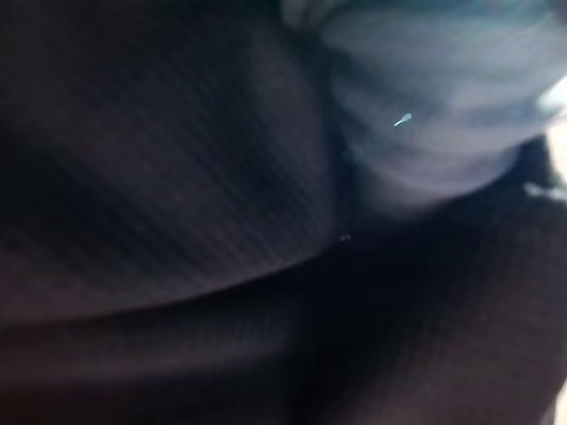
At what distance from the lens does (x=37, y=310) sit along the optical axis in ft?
0.328

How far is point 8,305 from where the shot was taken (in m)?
0.096

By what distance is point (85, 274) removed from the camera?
0.344 feet

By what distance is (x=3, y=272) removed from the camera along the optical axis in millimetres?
96

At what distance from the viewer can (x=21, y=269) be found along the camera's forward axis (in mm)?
97

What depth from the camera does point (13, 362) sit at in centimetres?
11.2
